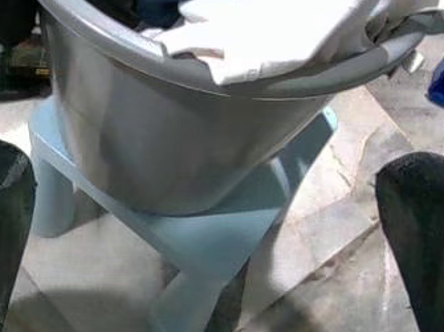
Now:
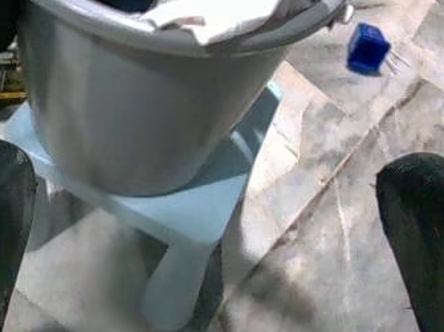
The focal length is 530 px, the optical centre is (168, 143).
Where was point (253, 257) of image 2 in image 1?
[280, 287]
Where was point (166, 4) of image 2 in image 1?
[191, 25]
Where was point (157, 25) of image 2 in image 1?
[168, 52]
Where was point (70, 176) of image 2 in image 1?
[87, 179]
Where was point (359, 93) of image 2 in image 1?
[435, 128]
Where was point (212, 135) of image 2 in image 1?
[235, 169]
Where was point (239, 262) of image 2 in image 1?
[262, 290]
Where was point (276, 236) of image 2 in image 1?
[309, 269]
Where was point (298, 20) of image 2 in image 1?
[345, 67]
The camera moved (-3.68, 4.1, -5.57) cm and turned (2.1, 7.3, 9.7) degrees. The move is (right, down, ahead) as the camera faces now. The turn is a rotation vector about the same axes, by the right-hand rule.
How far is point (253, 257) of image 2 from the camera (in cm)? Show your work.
Same point in image 1: (280, 287)
Lens distortion: small
Corrected for the turn = (280, 287) rotated by (-2.1, -7.3, -9.7) degrees = (236, 290)
Disparity in y = 290 - 257 = 33 px
Pixels from centre = 290 - 143 = 147 px
Depth = (focal length * move down - pixels from centre * move ahead) / disparity = (530 * 4.1 - 147 * (-5.57)) / 33 = (2173 - (-818.79)) / 33 = 2991.79 / 33 = 90.7 cm
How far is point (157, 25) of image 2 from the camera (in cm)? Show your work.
Same point in image 1: (168, 52)
Lens distortion: small
Corrected for the turn = (168, 52) rotated by (-2.1, -7.3, -9.7) degrees = (87, 78)
Disparity in x = 87 - 157 = -70 px
Pixels from centre = 87 - 168 = -81 px
Depth = (focal length * move right - pixels from centre * move ahead) / disparity = (530 * (-3.68) - (-81) * (-5.57)) / (-70) = (-1950.4 - 451.17) / (-70) = -2401.57 / (-70) = 34.3 cm
